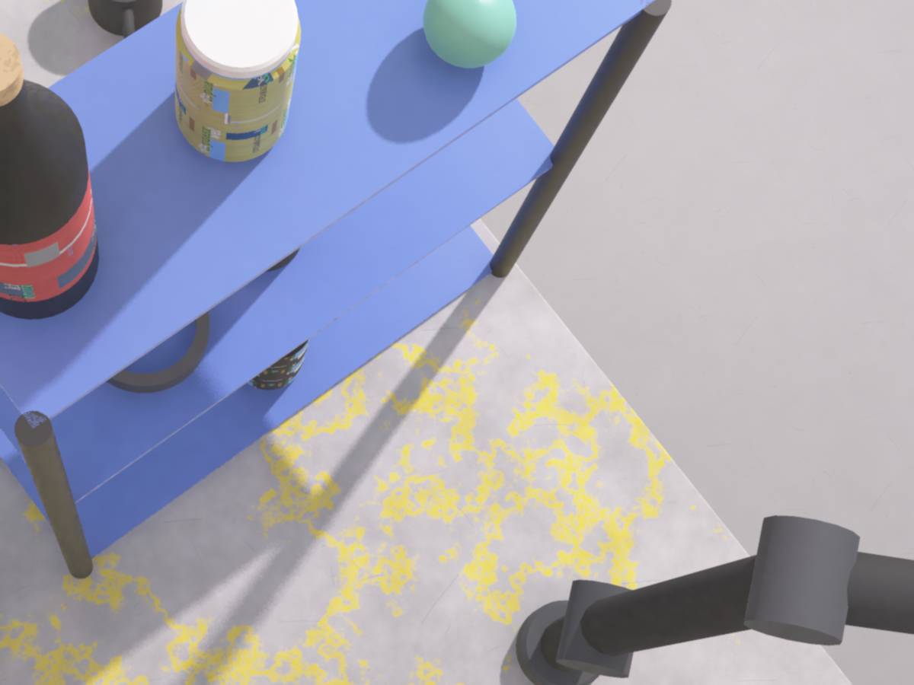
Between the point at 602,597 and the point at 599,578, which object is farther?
the point at 599,578

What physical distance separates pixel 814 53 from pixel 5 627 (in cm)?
141.4

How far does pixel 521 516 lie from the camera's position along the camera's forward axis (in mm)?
1767

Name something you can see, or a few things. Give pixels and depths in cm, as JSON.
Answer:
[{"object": "ball", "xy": [469, 30], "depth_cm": 115.7}]

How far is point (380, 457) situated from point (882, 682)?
36.73 inches

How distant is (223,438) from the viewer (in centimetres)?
173.9

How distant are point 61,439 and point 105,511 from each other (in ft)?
0.993

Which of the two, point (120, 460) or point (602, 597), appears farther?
point (602, 597)

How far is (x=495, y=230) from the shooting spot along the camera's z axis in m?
2.479

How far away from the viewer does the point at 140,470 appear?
67.80 inches

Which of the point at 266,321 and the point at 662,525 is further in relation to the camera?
the point at 662,525

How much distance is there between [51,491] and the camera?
126.0cm

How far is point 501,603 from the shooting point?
1.745 metres

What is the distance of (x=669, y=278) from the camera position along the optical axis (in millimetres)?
2496

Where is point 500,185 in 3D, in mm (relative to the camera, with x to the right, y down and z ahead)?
(33, -122, 1512)

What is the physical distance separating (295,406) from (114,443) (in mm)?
349

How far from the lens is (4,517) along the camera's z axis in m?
1.702

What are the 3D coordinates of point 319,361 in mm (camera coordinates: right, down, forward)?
(-125, 18, 1769)
